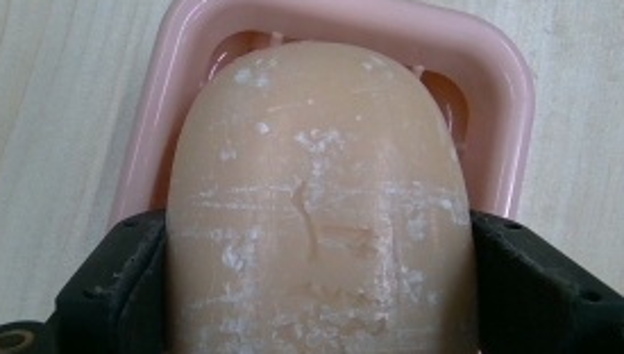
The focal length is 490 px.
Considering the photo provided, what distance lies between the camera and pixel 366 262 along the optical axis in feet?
0.245

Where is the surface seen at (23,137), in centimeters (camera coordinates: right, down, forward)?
(-8.1, -1.1, 13.2)

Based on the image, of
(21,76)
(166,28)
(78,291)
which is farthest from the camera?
(21,76)

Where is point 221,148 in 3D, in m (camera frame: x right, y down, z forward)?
(-0.015, -0.005, 0.081)

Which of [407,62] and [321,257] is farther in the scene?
[407,62]

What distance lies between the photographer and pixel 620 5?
0.506 ft

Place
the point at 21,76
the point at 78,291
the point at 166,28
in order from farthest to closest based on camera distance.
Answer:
the point at 21,76, the point at 166,28, the point at 78,291

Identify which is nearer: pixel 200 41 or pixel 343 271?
pixel 343 271

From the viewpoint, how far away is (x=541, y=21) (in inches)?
5.95

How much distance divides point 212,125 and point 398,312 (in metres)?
0.043

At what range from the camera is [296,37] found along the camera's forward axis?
0.123m

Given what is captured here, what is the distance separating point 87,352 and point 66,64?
0.100 m

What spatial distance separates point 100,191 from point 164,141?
0.036 m

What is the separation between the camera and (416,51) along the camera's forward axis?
0.121 m

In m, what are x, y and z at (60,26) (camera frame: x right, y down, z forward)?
(-0.072, -0.043, 0.137)

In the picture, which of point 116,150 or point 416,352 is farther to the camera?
point 116,150

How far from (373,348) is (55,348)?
4.4 cm

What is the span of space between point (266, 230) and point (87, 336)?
0.030 metres

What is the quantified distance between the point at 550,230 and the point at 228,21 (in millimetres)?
105

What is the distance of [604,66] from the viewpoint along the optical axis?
151 millimetres

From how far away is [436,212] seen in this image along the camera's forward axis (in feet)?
0.268

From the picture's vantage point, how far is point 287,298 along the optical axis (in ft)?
0.238

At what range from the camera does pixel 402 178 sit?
0.262ft
